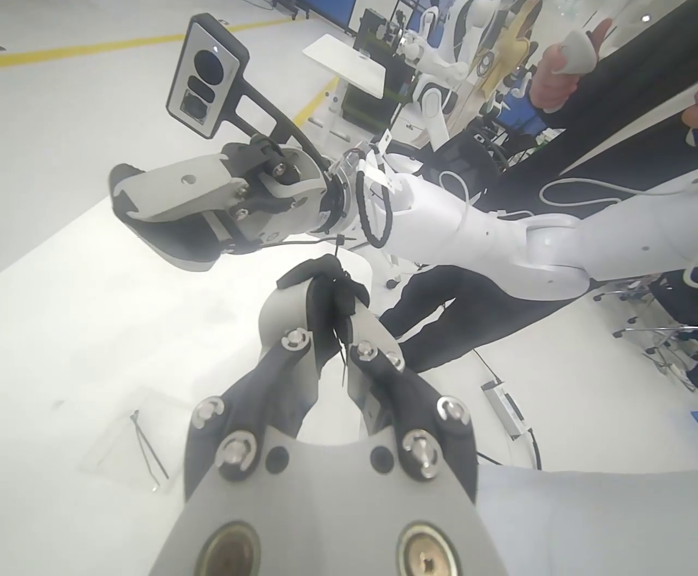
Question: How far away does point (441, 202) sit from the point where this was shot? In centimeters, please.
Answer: Roughly 27.8 cm from the viewpoint.

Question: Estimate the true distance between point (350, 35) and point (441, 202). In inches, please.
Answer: I get 305.4 in.

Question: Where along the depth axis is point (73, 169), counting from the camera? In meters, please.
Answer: It's roughly 1.228 m from the lens.

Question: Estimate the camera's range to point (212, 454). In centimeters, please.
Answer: Maybe 6.2 cm.

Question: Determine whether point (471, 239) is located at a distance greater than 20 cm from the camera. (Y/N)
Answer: Y

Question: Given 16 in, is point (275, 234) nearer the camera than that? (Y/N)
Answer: Y

